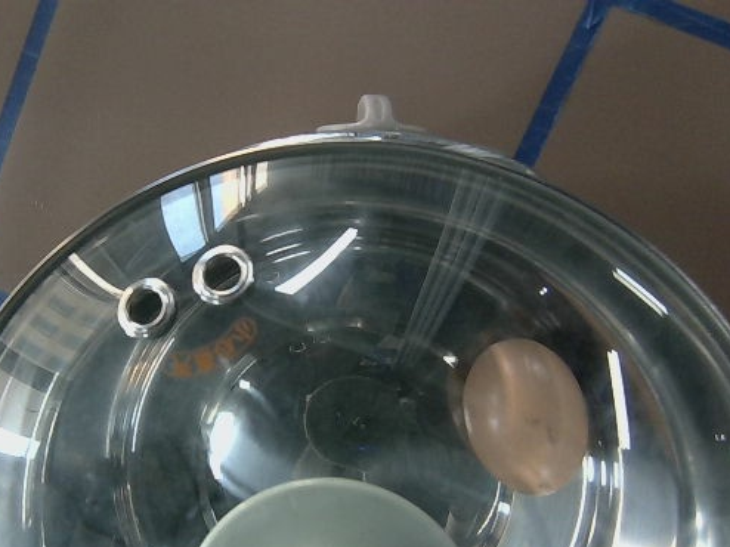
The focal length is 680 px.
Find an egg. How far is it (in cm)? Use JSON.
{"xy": [523, 402], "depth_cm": 23.4}
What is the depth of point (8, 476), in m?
0.22
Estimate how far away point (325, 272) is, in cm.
24.1
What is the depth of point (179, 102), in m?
0.33
